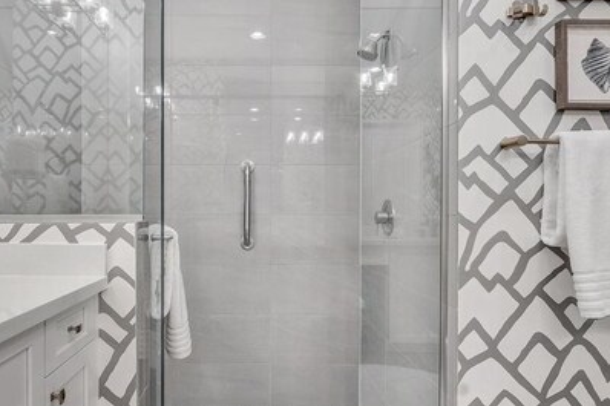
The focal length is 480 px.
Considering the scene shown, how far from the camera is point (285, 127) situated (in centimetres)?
241

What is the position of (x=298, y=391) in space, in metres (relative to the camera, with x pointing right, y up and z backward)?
(-0.04, -0.96, -2.42)

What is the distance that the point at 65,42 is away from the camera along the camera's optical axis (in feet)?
5.49

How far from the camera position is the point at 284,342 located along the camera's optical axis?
2.42m

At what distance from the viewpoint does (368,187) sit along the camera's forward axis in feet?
7.39

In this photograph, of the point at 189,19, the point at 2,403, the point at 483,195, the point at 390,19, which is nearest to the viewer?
the point at 2,403

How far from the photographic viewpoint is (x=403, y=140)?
1835 millimetres

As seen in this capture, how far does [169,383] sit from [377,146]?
1.55 m

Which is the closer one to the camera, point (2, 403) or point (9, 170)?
point (2, 403)

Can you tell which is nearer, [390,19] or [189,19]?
[390,19]

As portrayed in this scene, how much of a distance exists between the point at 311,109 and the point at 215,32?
0.61 meters

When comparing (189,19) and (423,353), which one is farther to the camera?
(189,19)

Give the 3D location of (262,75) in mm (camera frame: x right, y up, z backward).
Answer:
(-218, 630, -2393)

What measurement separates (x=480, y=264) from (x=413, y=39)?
2.69ft

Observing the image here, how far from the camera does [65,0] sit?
1692 millimetres

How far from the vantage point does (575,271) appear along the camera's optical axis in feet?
4.67

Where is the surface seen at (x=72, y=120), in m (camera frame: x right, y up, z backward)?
(-0.84, 0.30, -1.66)

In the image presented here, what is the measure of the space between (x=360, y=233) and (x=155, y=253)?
3.92 feet

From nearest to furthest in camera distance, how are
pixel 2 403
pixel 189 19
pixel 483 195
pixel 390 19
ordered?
pixel 2 403
pixel 483 195
pixel 390 19
pixel 189 19

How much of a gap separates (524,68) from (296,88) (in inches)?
44.7

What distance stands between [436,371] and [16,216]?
1.50 meters

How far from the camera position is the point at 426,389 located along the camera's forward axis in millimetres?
1636

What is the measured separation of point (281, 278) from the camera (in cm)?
242
